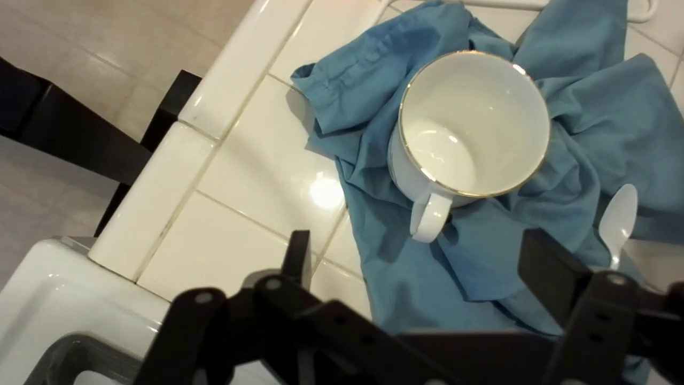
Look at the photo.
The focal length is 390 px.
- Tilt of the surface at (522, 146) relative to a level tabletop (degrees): 89
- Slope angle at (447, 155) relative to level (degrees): 9
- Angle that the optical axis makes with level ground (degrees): 79
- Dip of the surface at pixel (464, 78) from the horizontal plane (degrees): 85
